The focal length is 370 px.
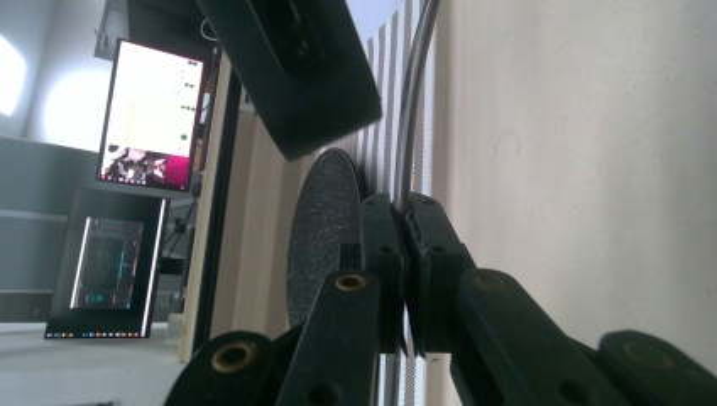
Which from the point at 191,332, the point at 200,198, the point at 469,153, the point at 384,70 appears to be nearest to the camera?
the point at 469,153

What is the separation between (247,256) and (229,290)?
0.448 ft

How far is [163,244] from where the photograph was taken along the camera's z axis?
160.7cm

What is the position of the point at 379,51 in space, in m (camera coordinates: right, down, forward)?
(0.021, -0.142, 0.346)

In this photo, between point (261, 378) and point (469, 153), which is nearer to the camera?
point (261, 378)

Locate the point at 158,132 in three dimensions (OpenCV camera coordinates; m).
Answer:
(-0.866, -0.299, 1.578)

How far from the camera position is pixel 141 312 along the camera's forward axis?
5.025 feet

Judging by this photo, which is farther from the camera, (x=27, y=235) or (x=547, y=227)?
(x=27, y=235)

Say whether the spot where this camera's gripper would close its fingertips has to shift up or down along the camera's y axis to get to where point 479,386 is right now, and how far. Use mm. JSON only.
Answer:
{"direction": "down", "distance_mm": 24}

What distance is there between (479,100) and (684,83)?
0.316 ft

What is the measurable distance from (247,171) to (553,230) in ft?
4.49

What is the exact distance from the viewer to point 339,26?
6.5 centimetres

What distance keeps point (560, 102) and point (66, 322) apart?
6.066 feet

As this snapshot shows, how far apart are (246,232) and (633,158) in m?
1.37

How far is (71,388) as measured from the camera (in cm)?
107.5

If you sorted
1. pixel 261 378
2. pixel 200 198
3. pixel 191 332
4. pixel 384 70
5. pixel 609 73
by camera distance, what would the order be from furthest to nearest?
pixel 200 198 → pixel 191 332 → pixel 384 70 → pixel 609 73 → pixel 261 378

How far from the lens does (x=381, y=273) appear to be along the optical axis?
7.4cm

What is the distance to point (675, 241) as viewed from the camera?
0.11 m

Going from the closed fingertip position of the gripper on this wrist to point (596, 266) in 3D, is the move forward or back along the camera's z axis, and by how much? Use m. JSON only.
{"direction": "forward", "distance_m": 0.020}

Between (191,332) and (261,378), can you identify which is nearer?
(261,378)

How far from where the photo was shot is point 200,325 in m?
1.01

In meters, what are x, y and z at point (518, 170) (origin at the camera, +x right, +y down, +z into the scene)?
(0.075, -0.015, 0.171)

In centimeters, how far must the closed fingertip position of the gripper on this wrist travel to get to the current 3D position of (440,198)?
10.8

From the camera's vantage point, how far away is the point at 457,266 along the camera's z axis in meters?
0.07

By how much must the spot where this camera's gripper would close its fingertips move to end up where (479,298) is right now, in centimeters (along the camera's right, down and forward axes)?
(1.0, 1.0, -5.0)

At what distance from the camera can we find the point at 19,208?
1.61 metres
